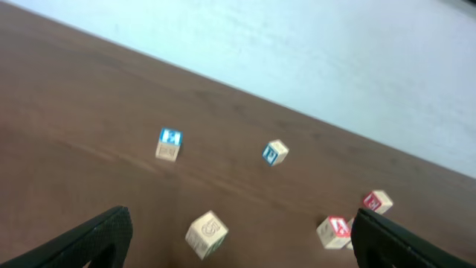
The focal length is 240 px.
am i left of the stray block near (332, 230)
Answer yes or no.
=> Yes
So how far away from us is the stray block near (332, 230) in this picture in m? A rough figure will do.
=> Measured from the camera, the stray block near (332, 230) is 0.32 m away.
